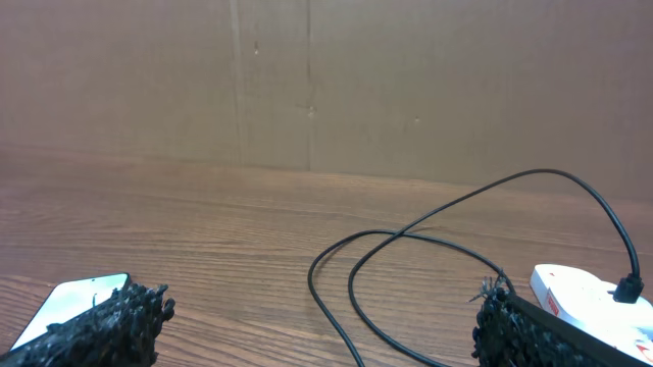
Operator: The phone at column 76, row 296: left or right of the hand?
A: right B: left
Robot: B: left
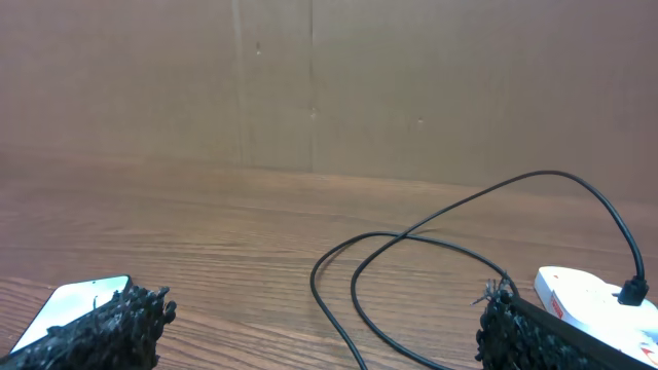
Operator: The phone at column 69, row 303: left or right of the hand?
A: right B: left
Robot: B: left
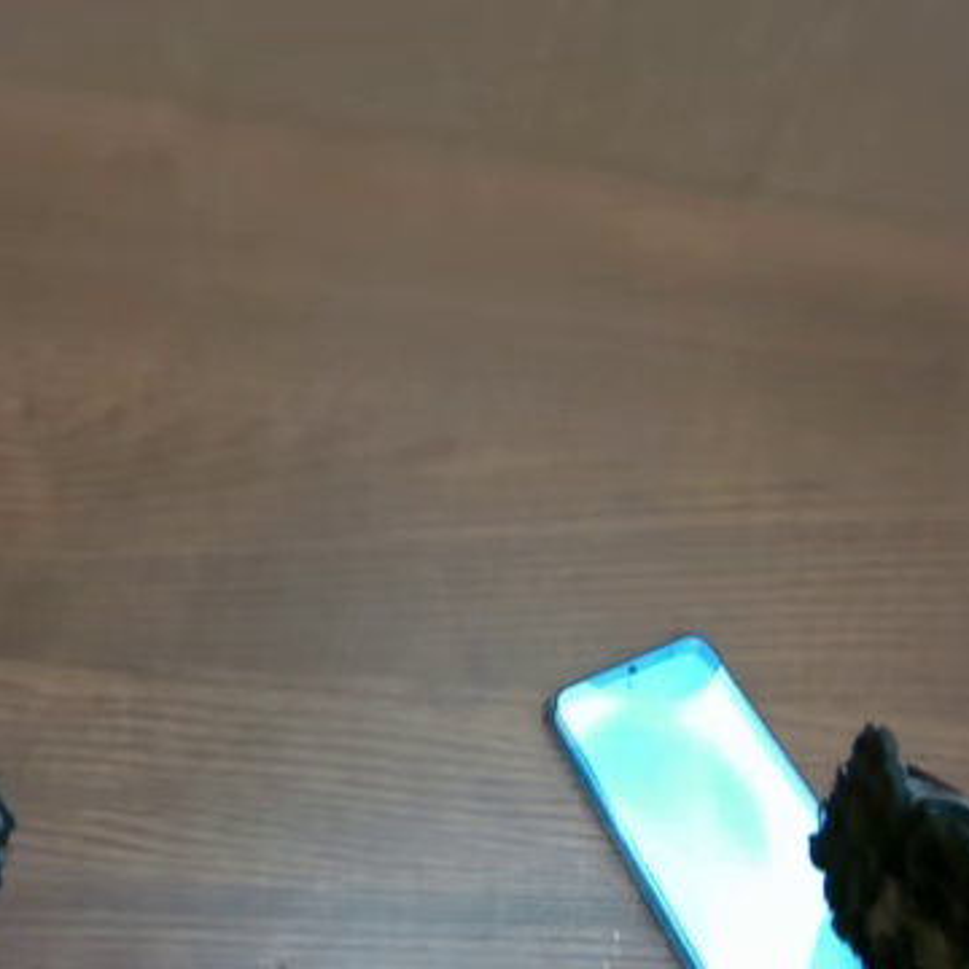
Operator: The phone at column 706, row 803: left or right of the hand?
A: right B: left
Robot: A: right
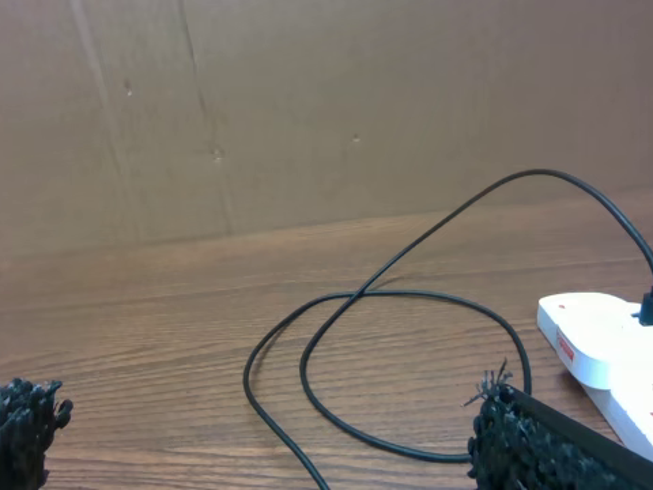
Operator: The white power strip at column 631, row 361: left or right of the hand?
A: right B: left
Robot: A: right
